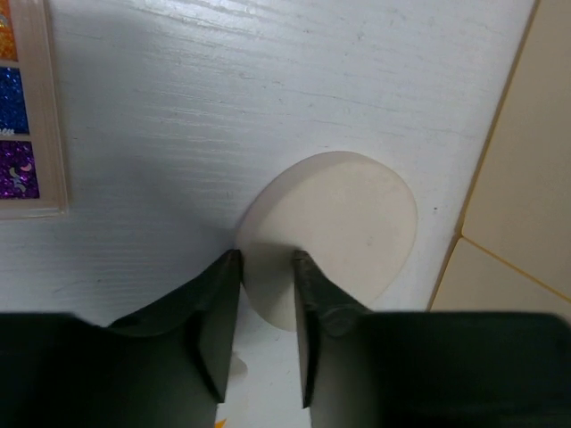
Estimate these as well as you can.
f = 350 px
camera-to-point (524, 85) distance:
16.1 centimeters
less depth (point (244, 121) vs point (555, 91)):
point (244, 121)
deeper object, point (62, 216) vs point (426, 67):
point (426, 67)
point (288, 292) depth (from camera):
15.9 centimeters
